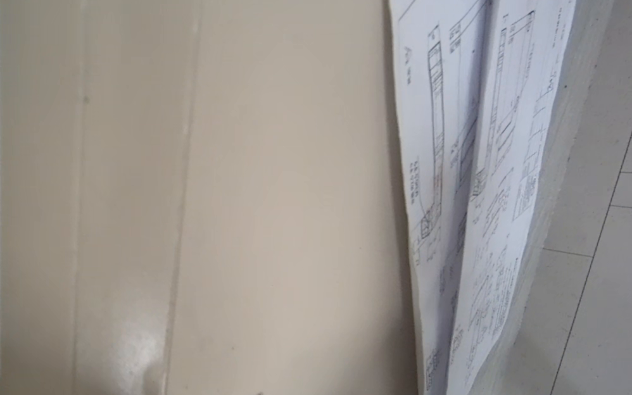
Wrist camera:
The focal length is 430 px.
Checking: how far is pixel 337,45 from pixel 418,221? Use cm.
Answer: 8.9
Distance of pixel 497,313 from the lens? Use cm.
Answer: 43.2
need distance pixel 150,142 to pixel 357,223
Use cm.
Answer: 8.7
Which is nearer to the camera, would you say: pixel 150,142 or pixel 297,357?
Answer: pixel 150,142
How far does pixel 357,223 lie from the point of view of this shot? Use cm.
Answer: 14.5
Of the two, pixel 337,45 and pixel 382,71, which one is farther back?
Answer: pixel 382,71
